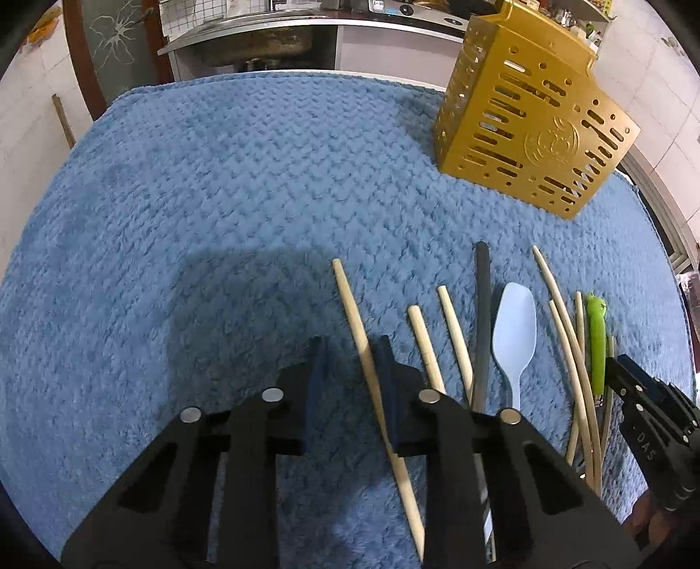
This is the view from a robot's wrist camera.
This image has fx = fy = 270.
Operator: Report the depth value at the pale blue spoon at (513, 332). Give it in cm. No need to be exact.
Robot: 13 cm
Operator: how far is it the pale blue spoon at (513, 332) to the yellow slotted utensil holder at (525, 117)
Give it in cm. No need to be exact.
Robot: 14 cm
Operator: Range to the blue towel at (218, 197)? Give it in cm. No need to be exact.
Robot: 16 cm
